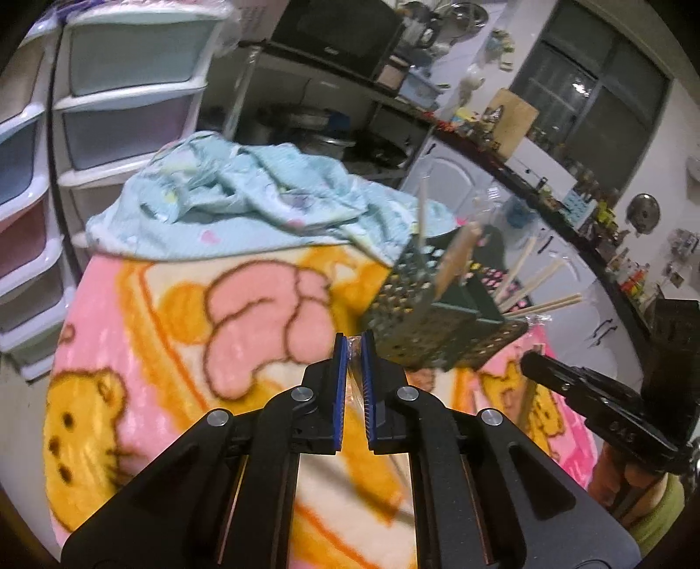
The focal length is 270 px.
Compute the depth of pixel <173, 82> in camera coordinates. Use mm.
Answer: 332
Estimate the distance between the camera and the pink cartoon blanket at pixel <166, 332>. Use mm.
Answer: 196
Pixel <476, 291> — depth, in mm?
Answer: 283
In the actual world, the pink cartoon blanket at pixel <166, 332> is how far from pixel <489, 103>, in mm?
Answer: 2130
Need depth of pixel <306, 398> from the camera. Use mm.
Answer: 76
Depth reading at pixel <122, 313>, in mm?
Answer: 182
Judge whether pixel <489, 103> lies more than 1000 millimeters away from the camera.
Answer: yes
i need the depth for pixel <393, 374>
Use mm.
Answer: 93
